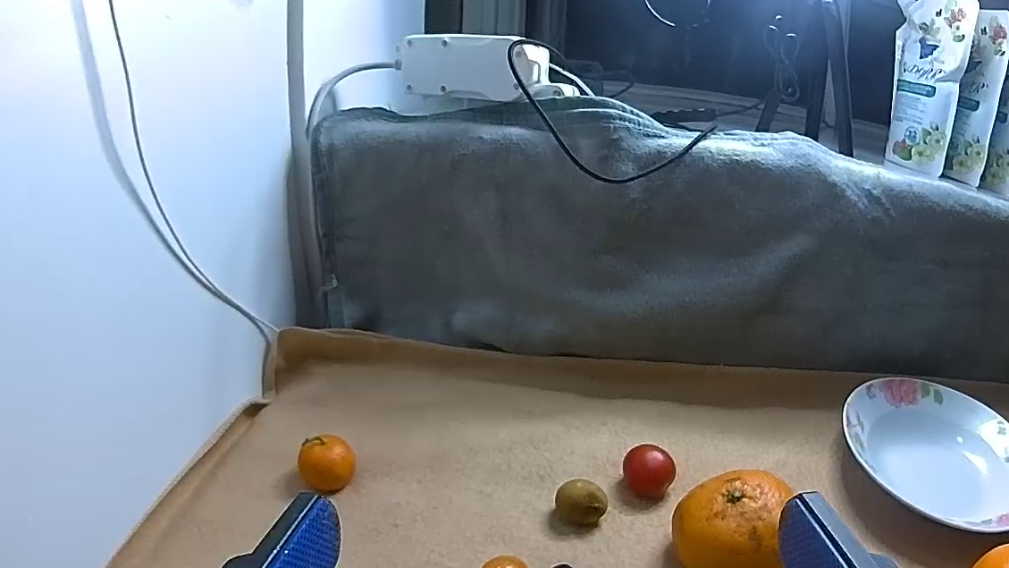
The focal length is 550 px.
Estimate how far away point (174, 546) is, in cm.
25.1
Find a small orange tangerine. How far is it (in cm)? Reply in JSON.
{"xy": [327, 463], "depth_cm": 31.0}
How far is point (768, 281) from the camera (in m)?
0.384
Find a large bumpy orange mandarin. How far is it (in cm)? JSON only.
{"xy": [729, 532], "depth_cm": 24.7}
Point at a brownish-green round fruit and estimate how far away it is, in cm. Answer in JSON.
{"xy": [580, 501], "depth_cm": 30.2}
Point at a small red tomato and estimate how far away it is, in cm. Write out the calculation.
Location: (649, 470)
Opposite edges: (635, 496), (660, 446)
Size in the image = sqrt((660 - 635)^2 + (496 - 446)^2) = 56 px
Actual size: about 3.4 cm
Distance = focal length * actual size / size in the image = 550 * 3.4 / 56 = 33.4 cm
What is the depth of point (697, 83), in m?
1.090
